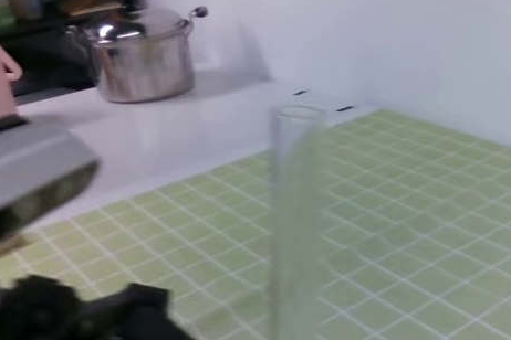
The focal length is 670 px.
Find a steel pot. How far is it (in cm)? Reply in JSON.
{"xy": [137, 49], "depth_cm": 126.0}
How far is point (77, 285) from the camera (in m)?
0.713
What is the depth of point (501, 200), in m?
0.819
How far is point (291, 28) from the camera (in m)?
1.300
